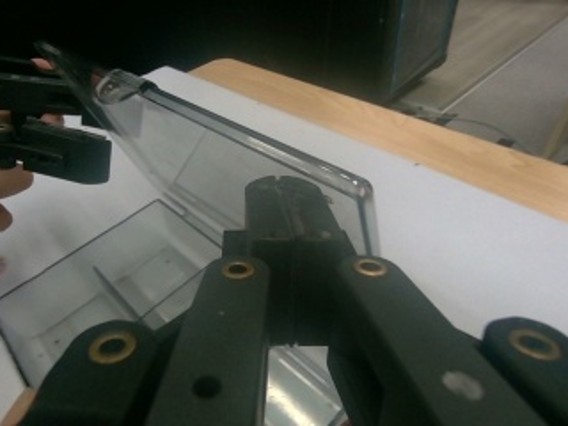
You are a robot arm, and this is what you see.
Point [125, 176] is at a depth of 36.5 centimeters.
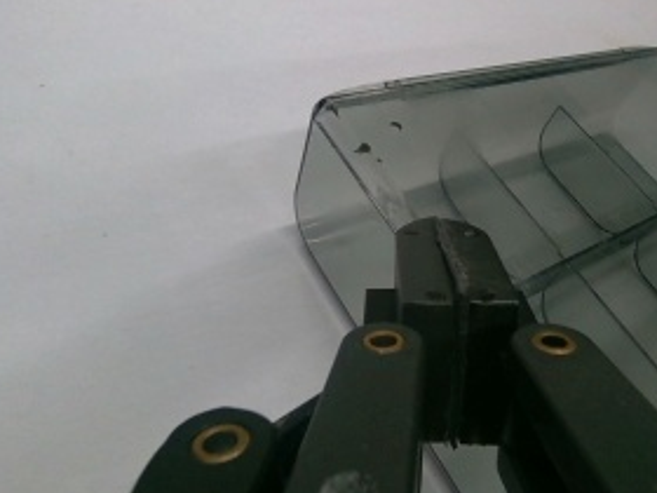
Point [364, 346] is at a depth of 7.2 centimeters.
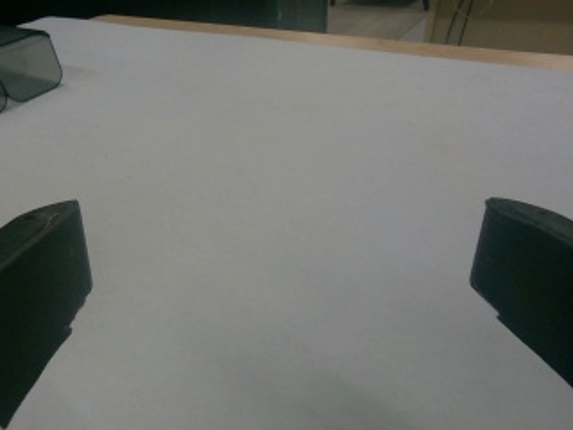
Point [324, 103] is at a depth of 30.5 centimeters.
